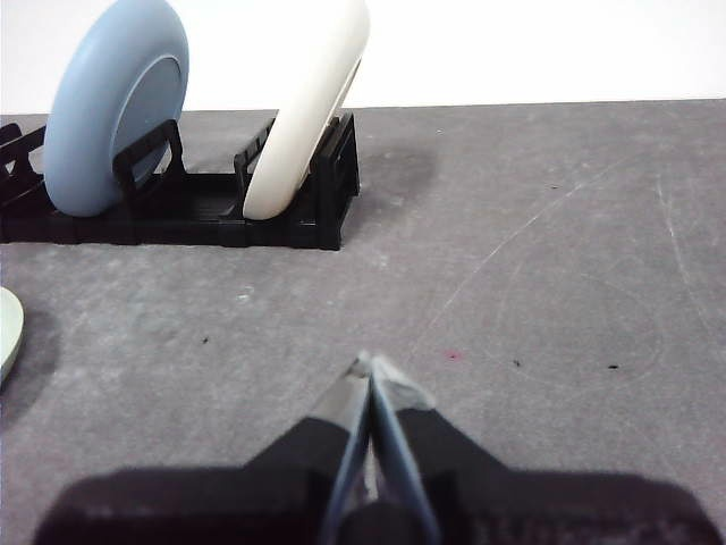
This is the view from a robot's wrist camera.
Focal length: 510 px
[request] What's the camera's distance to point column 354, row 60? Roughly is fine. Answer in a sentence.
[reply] The range from the camera to point column 354, row 60 is 14 inches.
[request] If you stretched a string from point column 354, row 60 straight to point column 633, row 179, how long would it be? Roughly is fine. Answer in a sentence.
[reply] distance from point column 354, row 60 to point column 633, row 179 is roughly 12 inches
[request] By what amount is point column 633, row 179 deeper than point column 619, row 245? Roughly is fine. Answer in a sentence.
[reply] Relative to the camera, point column 633, row 179 is deeper than point column 619, row 245 by 4 inches.
